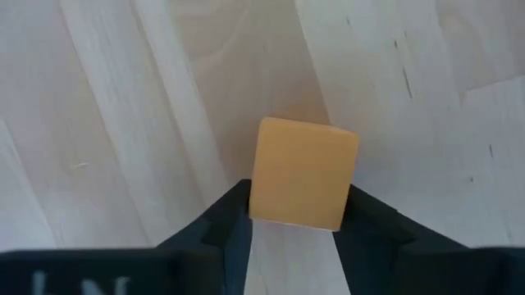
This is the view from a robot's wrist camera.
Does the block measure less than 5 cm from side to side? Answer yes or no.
yes
